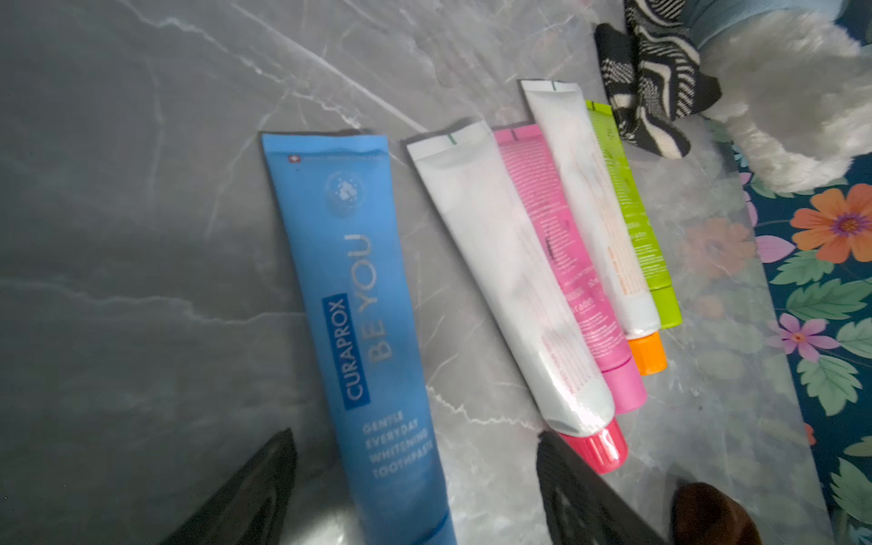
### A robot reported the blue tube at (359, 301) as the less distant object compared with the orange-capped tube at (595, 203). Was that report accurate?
yes

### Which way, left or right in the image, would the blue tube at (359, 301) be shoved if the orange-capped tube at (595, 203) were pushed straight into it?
left

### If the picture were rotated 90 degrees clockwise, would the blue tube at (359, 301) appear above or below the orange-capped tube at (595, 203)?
above

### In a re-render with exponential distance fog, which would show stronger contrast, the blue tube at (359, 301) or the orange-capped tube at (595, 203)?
the blue tube

